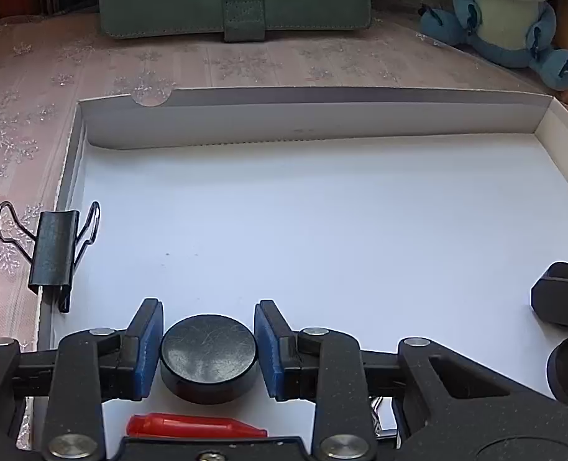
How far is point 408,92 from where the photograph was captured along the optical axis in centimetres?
24.8

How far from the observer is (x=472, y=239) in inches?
8.79

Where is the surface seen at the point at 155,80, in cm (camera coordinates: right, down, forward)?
(-8.2, -9.8, 28.3)

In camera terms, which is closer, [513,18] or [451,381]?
[451,381]

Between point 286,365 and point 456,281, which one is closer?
point 286,365

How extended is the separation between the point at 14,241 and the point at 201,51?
19.8 centimetres

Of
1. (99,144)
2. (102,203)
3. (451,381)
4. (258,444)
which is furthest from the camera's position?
(99,144)

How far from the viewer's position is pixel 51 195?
20.6cm

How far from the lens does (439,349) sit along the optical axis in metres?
0.099

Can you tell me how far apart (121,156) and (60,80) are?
0.100 metres

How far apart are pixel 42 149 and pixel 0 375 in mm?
186

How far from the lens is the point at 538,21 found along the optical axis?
0.324 metres

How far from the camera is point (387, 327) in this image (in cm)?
18.6

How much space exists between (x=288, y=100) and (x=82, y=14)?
227 mm

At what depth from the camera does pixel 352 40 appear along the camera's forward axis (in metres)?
0.353

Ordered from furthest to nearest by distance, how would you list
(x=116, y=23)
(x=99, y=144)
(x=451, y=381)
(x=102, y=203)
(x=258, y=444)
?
(x=116, y=23)
(x=99, y=144)
(x=102, y=203)
(x=451, y=381)
(x=258, y=444)

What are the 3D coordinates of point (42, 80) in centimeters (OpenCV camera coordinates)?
(-15.9, -10.0, 26.8)

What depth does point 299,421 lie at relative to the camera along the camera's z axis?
0.155 metres

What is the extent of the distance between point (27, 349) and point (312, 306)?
115mm

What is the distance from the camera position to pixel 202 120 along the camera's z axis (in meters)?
0.229

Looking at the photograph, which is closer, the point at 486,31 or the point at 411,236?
the point at 411,236

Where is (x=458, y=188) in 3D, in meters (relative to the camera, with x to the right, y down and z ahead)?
(0.098, -0.022, 0.245)
